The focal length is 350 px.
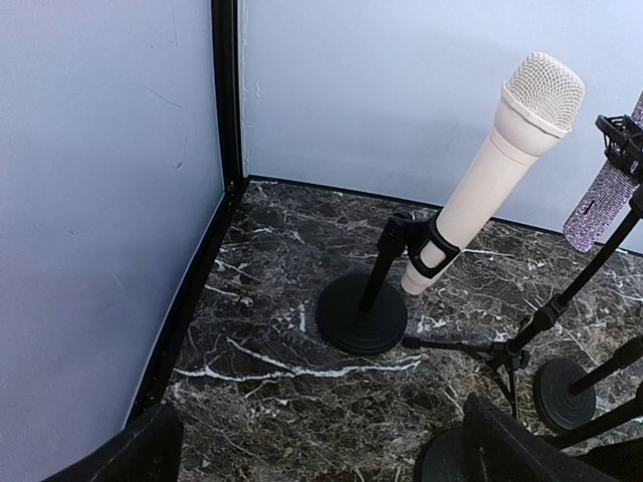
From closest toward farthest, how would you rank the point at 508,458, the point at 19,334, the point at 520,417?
the point at 508,458 → the point at 19,334 → the point at 520,417

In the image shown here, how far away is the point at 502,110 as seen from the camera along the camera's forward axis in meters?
0.167

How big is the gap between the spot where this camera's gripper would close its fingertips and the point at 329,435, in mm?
265

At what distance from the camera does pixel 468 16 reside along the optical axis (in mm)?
363

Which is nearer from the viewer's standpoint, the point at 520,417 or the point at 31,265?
the point at 31,265

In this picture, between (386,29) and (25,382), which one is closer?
(25,382)

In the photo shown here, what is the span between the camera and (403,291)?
44.8 centimetres

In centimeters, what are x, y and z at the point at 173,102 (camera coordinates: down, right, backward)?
(-16.6, -16.6, -36.4)

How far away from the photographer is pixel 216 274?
17.43 inches

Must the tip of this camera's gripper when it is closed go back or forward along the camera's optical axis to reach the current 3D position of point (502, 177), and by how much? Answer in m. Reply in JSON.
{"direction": "forward", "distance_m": 0.097}

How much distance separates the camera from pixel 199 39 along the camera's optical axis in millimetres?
381

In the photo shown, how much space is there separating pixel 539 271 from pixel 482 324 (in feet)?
0.581

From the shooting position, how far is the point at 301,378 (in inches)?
14.06

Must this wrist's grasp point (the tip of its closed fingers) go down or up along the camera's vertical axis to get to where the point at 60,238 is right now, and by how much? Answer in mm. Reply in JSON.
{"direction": "up", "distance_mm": 57}

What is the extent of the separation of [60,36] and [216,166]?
388mm

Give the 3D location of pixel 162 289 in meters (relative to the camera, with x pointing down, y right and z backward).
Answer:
(0.061, -0.194, -0.413)

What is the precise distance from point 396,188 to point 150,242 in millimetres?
413

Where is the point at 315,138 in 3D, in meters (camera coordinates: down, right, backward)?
(-0.170, 0.005, -0.546)

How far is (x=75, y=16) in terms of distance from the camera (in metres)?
0.171

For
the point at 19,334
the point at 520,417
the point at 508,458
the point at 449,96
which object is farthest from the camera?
the point at 449,96

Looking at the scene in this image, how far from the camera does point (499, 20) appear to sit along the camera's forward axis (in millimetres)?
355

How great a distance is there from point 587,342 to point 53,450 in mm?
674

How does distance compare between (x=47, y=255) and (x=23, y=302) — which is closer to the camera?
(x=23, y=302)

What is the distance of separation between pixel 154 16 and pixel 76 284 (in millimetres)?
267

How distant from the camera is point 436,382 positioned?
0.361m

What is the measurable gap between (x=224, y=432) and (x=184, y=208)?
29.7cm

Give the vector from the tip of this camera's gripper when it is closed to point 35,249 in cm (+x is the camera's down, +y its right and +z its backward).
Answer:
(-4.9, -19.9, -9.8)
